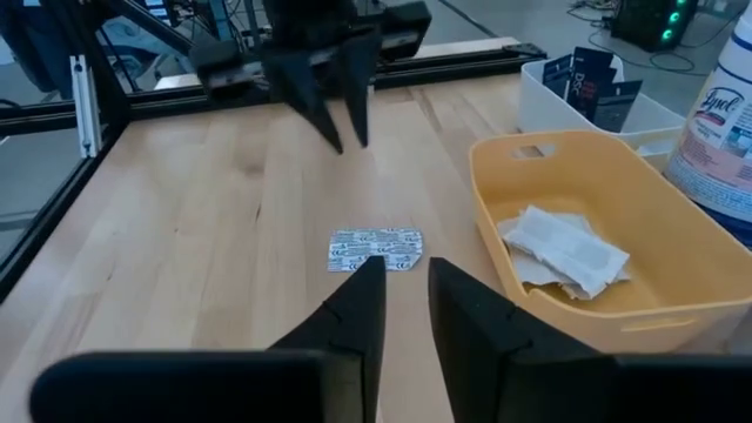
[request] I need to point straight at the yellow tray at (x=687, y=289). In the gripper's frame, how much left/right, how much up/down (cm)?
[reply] You'd move 22.8 centimetres right and 10.3 centimetres down.
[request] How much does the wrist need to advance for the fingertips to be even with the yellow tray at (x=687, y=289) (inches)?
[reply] 6.0 inches from the fingertips.
